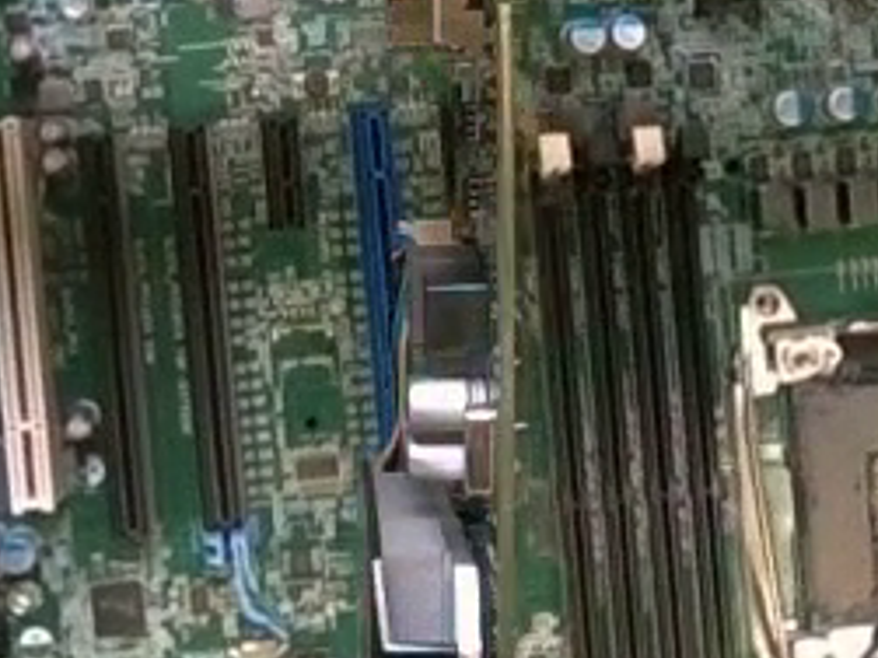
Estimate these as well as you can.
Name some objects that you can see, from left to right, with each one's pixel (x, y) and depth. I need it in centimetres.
1. black memory slot: [124, 428], 30.3 cm
2. black memory slot: [201, 232], 30.4 cm
3. black memory slot: [281, 131], 30.6 cm
4. blue expansion slot: [372, 134], 31.0 cm

